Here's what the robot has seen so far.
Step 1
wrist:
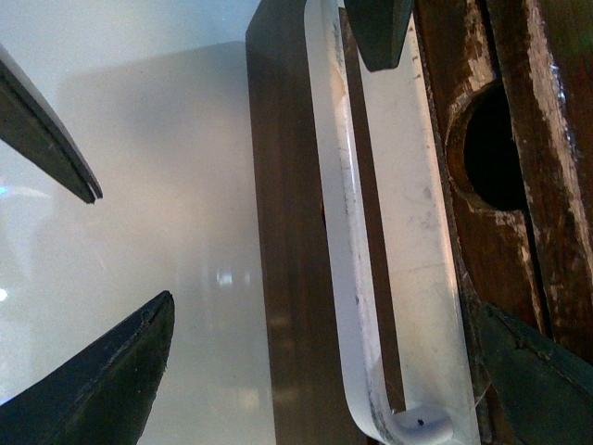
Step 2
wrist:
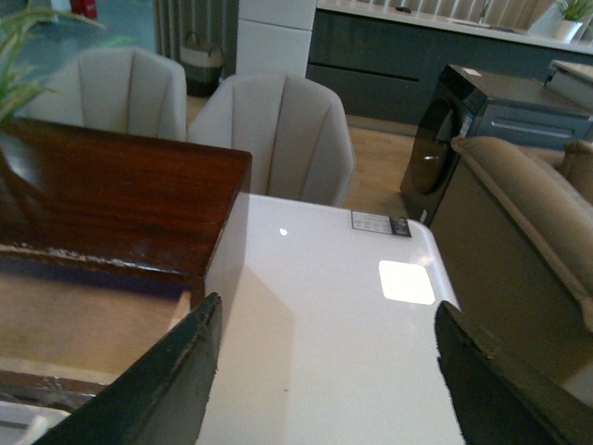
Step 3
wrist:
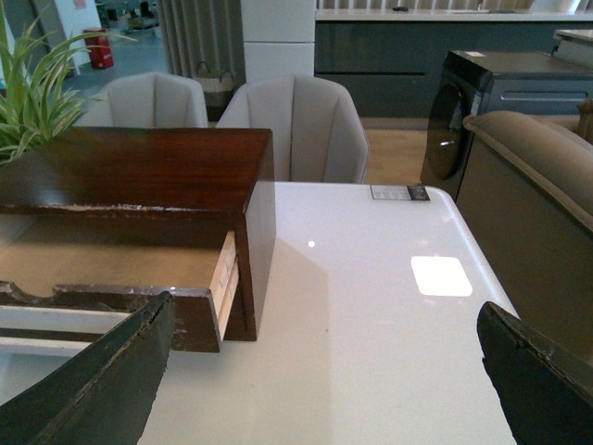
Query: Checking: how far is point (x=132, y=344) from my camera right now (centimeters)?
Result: 7.8 cm.
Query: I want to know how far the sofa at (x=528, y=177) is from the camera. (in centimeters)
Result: 129.5 cm.
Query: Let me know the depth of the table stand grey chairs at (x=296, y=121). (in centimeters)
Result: 123.2 cm.
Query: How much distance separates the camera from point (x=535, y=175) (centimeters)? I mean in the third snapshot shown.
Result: 122.3 cm.
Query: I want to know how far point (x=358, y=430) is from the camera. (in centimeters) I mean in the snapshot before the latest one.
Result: 45.6 cm.
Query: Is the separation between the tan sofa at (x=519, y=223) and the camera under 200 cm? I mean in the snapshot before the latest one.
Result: Yep.
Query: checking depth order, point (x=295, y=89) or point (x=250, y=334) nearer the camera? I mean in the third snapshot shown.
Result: Point (x=250, y=334).
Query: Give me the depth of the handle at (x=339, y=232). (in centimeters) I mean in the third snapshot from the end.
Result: 11.8 cm.
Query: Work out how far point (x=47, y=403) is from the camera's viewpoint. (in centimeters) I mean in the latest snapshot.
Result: 6.1 cm.
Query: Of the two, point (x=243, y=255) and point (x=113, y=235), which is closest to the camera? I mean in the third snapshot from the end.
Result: Point (x=113, y=235).
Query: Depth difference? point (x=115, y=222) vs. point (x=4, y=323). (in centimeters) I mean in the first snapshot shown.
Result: 3.7 cm.
